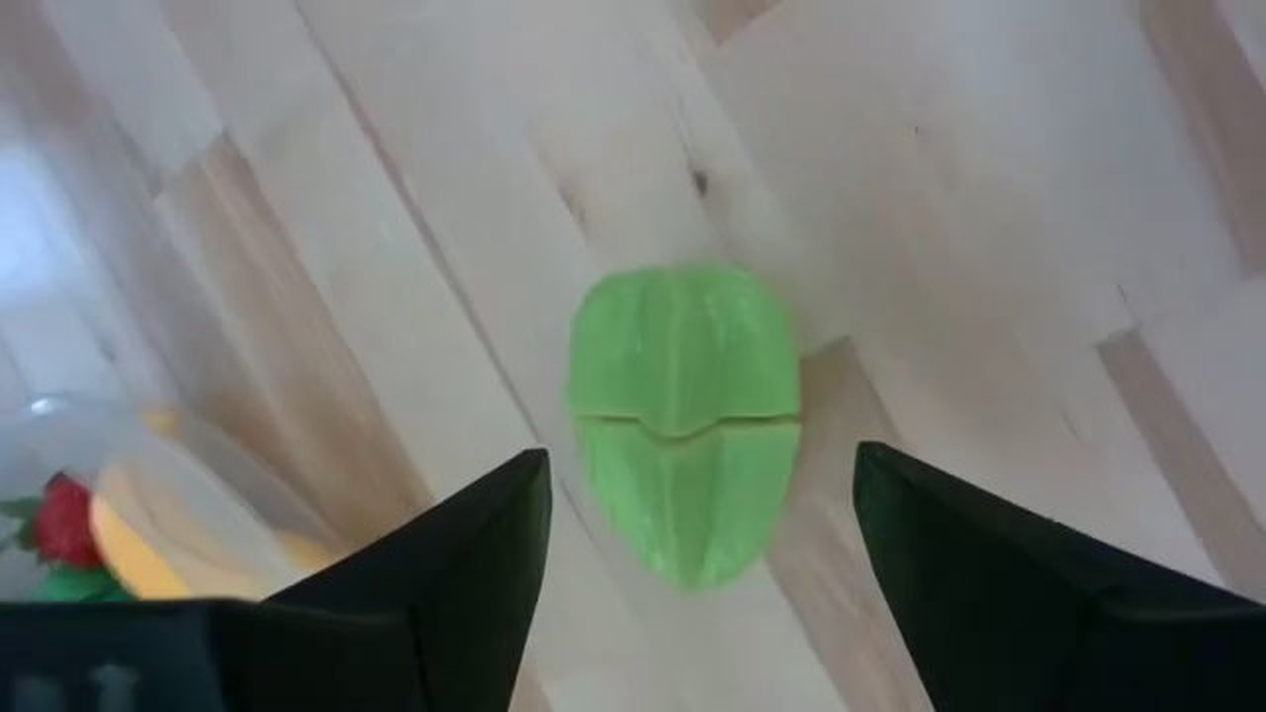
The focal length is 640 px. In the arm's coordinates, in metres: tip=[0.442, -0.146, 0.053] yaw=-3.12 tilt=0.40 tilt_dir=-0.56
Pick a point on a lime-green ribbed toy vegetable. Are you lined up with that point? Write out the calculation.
Lime-green ribbed toy vegetable: pixel (683, 388)
Going straight down, the gripper lands at: (731, 436)
Gap right in the image ~ -0.009 m
Gap up in the image ~ 0.010 m
Image right, in the arm's axes = (cos(yaw), sin(yaw)) = (cos(-3.12), sin(-3.12)) = (-1.000, -0.022)
Image up, in the arm's axes = (-sin(yaw), cos(yaw)) = (0.022, -1.000)
Move = gap right * image right + gap up * image up = -0.009 * (-1.000, -0.022) + 0.010 * (0.022, -1.000) = (0.009, -0.010) m
New position = tip + move = (0.442, -0.146) + (0.009, -0.010) = (0.451, -0.156) m
Length of the move = sqrt(0.009**2 + (-0.010)**2) = 0.013 m
Lined up (within 0.02 m)? 0.013 < 0.02, so yes
